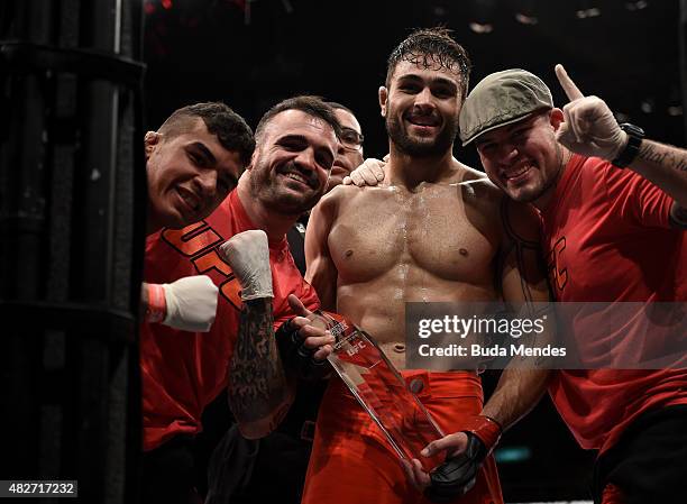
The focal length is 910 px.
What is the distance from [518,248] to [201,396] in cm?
80

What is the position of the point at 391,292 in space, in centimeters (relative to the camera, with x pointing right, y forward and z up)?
(11, 215, -10)

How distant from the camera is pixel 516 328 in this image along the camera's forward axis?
2.07 metres

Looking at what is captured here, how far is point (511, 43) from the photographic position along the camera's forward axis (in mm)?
4938

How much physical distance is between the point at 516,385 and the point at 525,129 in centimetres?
58

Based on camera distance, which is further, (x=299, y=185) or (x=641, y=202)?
(x=299, y=185)

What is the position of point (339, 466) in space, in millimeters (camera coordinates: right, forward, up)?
(-8, 1959, -460)

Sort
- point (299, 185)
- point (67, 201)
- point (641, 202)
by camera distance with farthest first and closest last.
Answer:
point (299, 185), point (641, 202), point (67, 201)

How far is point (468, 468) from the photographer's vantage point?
1860 mm

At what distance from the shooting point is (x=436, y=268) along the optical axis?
2.17 m

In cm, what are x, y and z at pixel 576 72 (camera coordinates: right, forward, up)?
(125, 491, 97)

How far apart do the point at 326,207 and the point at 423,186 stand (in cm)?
25

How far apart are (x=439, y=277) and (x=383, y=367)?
31 cm

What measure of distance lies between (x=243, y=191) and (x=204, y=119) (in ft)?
1.33

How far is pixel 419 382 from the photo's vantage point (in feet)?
6.72

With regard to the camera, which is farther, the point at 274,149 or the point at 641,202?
the point at 274,149

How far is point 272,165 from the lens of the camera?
2.24 m

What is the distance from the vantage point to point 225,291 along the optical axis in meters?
2.05

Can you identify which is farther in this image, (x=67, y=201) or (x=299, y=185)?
(x=299, y=185)

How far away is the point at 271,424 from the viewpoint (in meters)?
2.04

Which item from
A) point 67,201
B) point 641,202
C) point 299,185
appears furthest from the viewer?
point 299,185

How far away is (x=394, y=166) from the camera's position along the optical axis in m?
2.34

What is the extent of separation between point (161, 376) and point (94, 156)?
3.29 feet
